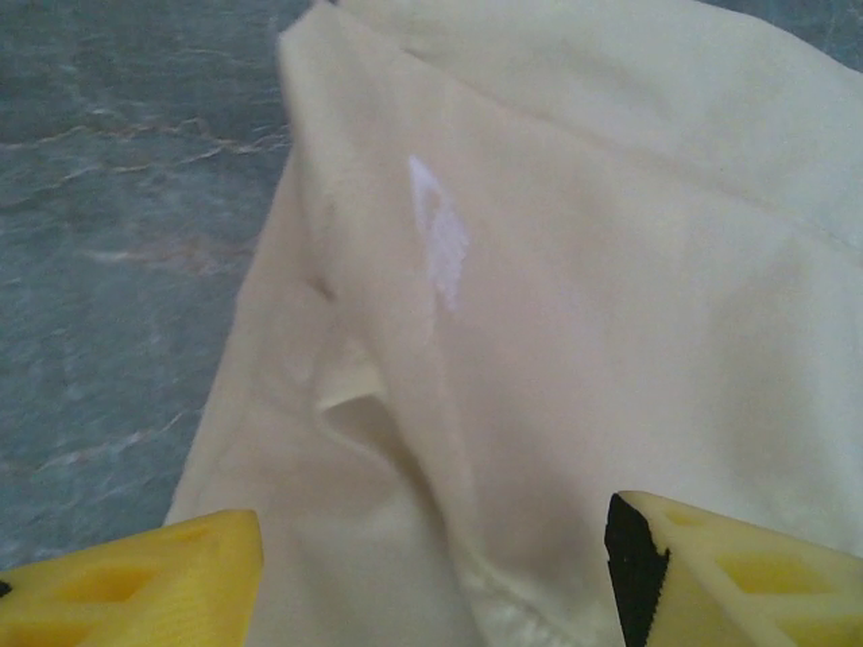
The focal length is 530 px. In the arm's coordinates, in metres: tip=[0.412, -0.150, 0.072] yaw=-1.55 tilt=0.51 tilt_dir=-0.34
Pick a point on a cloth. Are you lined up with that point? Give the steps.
Cloth: at (556, 276)
Where the gripper would land: (399, 462)
Error right in the picture: about 0.045 m
Error up in the picture: about 0.049 m
Picture right, in the arm's axes = (cos(yaw), sin(yaw)) = (cos(-1.55), sin(-1.55)) = (0.021, -1.000)
Picture up, in the arm's axes = (-sin(yaw), cos(yaw)) = (1.000, 0.021)
Move = error right * picture right + error up * picture up = 0.045 * (0.021, -1.000) + 0.049 * (1.000, 0.021) = (0.050, -0.044) m
Target = tip + move = (0.412, -0.150) + (0.050, -0.044) = (0.462, -0.194) m
Distance to move = sqrt(0.050^2 + (-0.044)^2) = 0.067 m
Lined up (within 0.02 m)? 0.067 >= 0.02, so no
